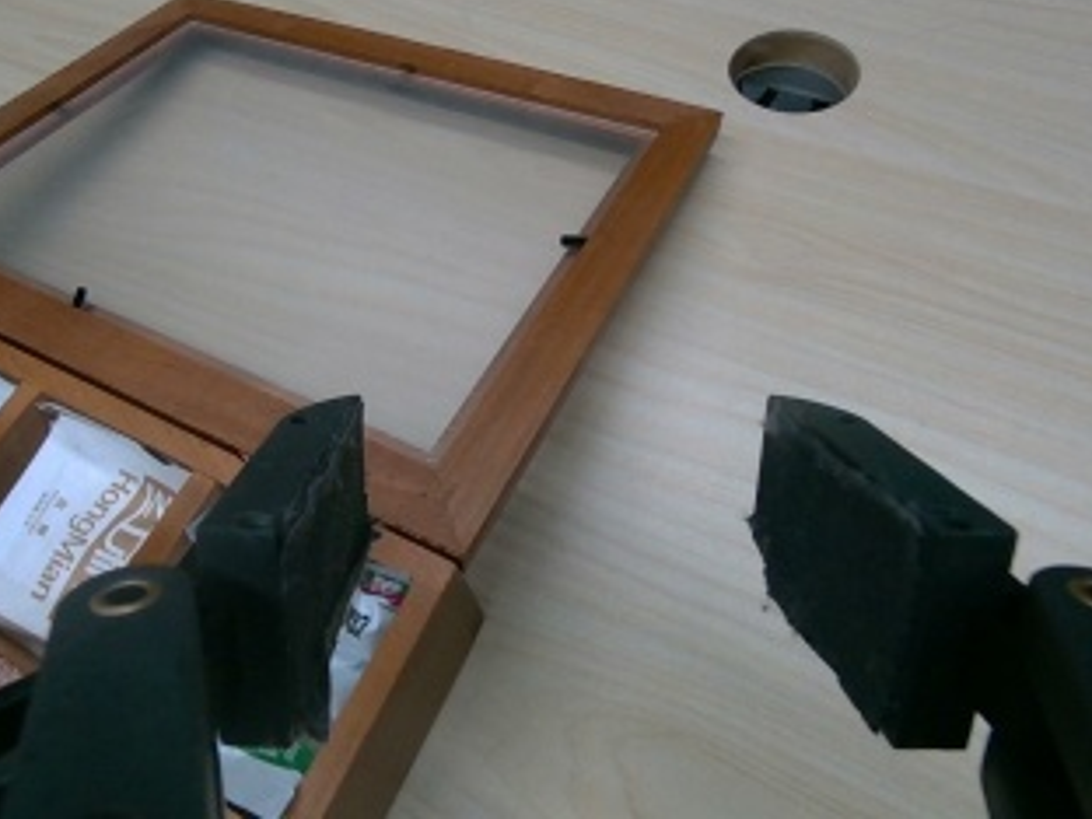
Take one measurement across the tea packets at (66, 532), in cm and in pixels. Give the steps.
Actual size ≈ 5.3 cm
Opposite edges: (10, 631), (121, 437)
Apparent size = √((121 - 10)² + (631 - 437)²) = 224 px
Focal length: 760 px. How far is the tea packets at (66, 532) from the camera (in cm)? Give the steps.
Distance from the camera = focal length × actual size / apparent size = 760 × 5.3 / 224 = 18.0 cm
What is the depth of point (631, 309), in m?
0.26
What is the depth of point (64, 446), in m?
0.20
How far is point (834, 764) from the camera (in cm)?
18.6
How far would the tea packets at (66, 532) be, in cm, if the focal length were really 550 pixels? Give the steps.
Distance from the camera = focal length × actual size / apparent size = 550 × 5.3 / 224 = 13.0 cm
